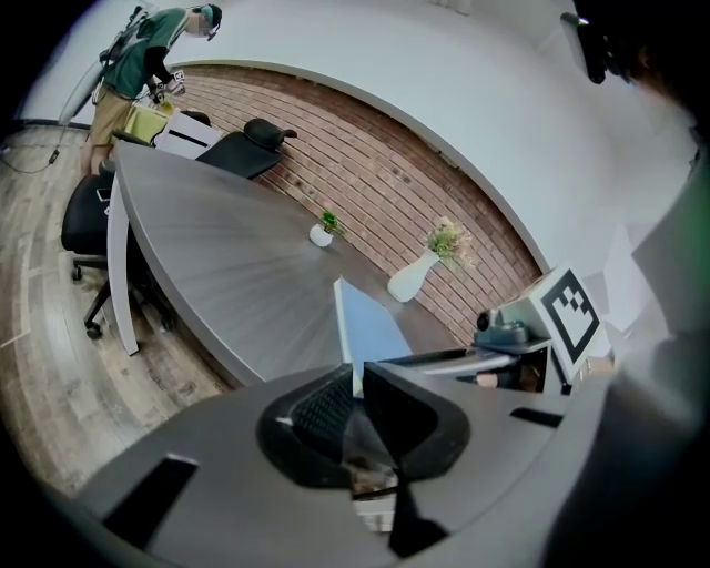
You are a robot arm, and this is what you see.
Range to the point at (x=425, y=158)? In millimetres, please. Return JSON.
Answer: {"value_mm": 699}
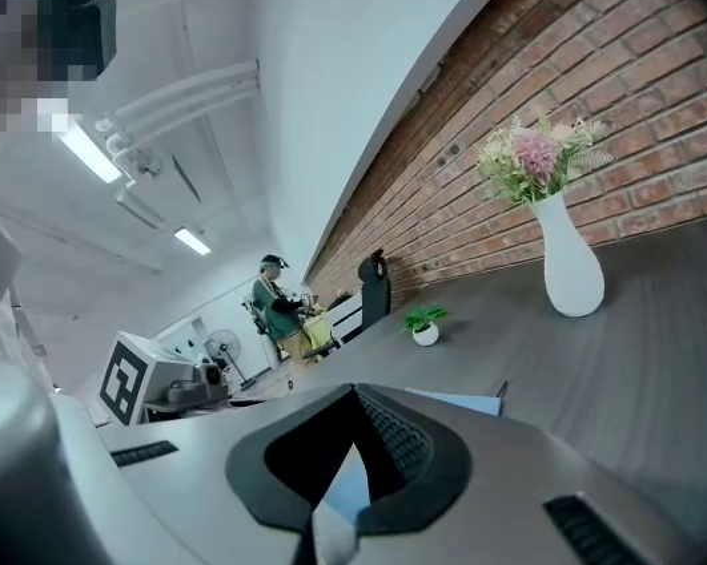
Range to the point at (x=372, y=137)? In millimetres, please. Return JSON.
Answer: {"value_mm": 682}
